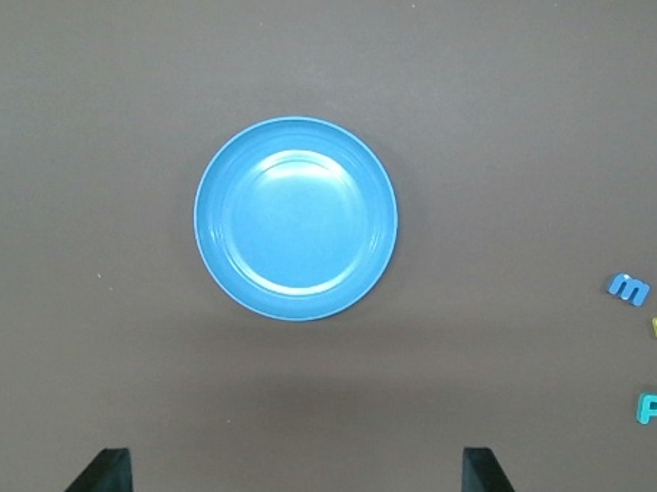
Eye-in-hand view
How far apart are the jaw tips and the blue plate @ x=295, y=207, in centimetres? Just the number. 41.0
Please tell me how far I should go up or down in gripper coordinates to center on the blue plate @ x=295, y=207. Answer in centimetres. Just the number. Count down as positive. -6.9
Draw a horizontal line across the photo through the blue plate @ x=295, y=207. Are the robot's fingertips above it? no
